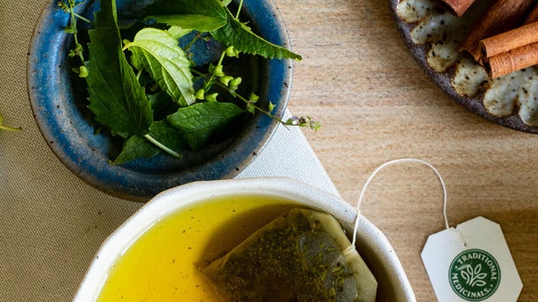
Q1. Measure the white linen book cover near (12,240) to the tea bag near (295,288), straight line. Give it in inches. No need to be exact.
A1. approximately 4 inches

Q2. How far away from the viewer does the tea bag near (295,288) sit? Give it in inches. No need to be exact.
A2. approximately 15 inches

